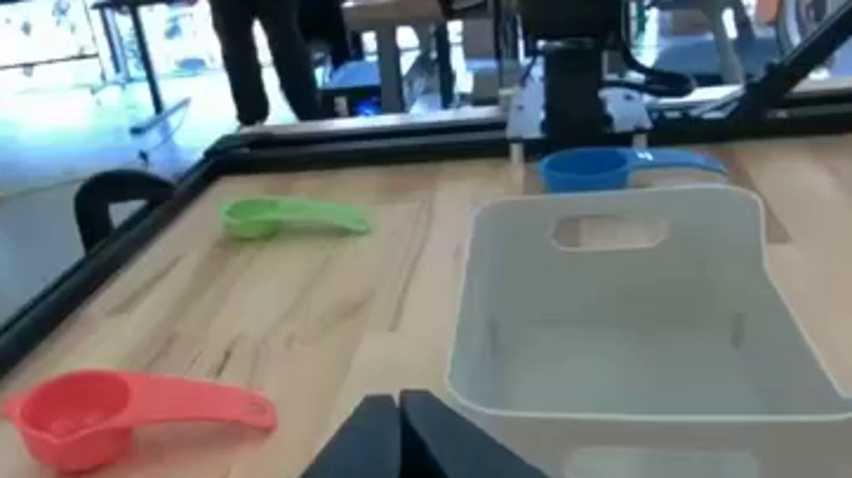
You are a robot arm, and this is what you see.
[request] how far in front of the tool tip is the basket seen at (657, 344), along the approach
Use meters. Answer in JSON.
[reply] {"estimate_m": 0.287}
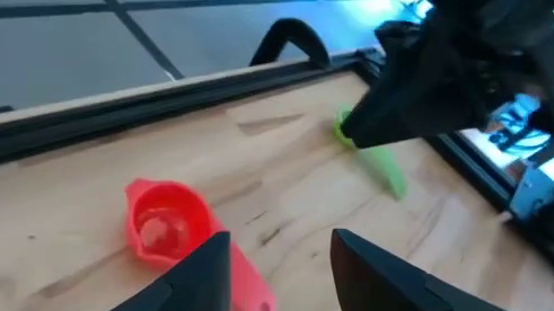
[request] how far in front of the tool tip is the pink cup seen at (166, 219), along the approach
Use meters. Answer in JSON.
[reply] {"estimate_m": 0.155}
